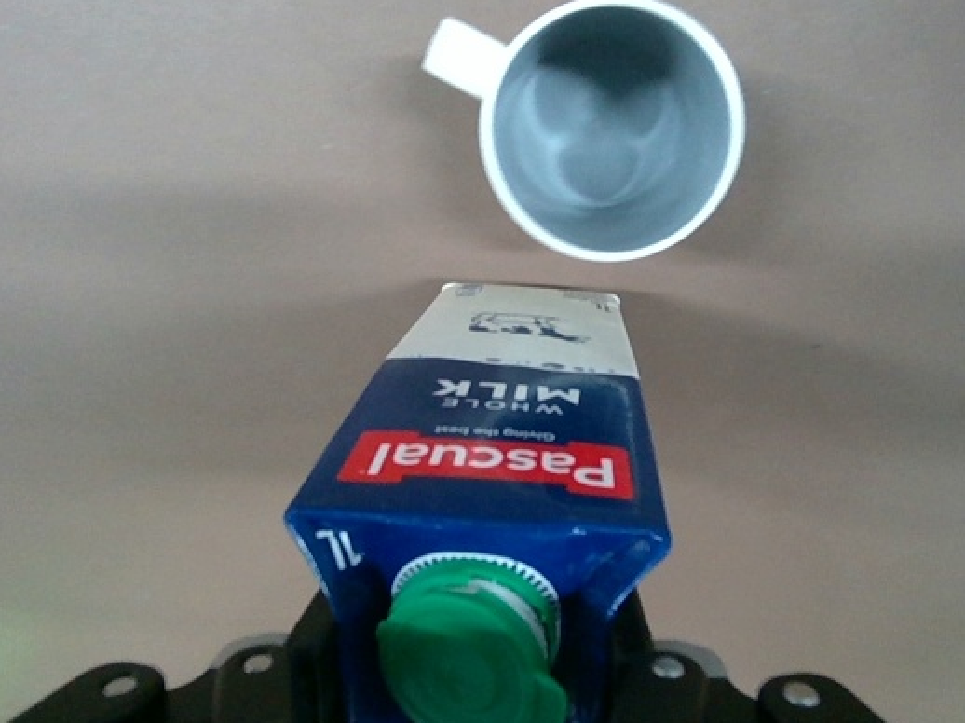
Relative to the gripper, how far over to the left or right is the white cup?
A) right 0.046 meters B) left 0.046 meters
A
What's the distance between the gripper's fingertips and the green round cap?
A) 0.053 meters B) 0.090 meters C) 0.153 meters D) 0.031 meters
A
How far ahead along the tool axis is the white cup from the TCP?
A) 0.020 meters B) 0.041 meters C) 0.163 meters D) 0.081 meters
C
